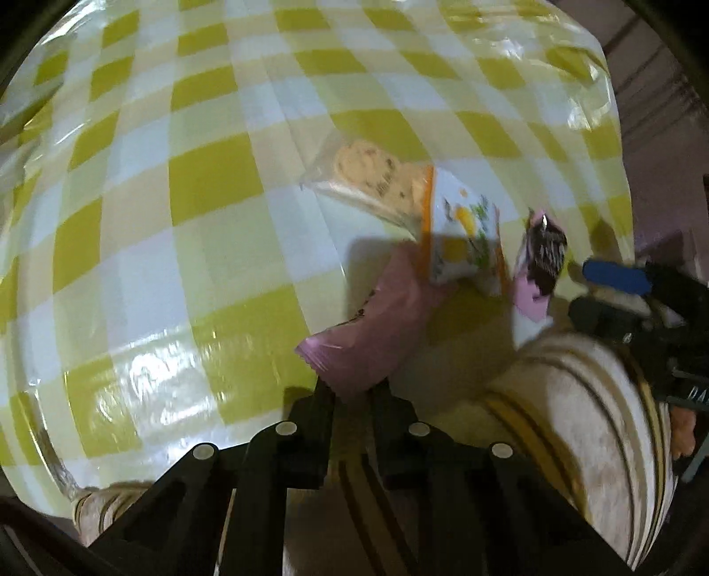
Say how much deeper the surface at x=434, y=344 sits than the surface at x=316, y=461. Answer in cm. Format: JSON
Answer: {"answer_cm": 6.6}
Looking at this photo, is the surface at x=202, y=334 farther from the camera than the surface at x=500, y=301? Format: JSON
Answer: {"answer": false}
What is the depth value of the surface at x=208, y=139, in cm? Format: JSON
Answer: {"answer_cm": 13.6}
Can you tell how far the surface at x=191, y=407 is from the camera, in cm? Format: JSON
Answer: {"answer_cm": 10.9}
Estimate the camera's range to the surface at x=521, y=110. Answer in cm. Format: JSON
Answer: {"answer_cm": 20.6}
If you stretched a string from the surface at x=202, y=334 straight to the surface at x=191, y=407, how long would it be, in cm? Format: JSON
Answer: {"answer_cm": 3.7}
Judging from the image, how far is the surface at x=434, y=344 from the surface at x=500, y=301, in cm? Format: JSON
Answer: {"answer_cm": 5.4}
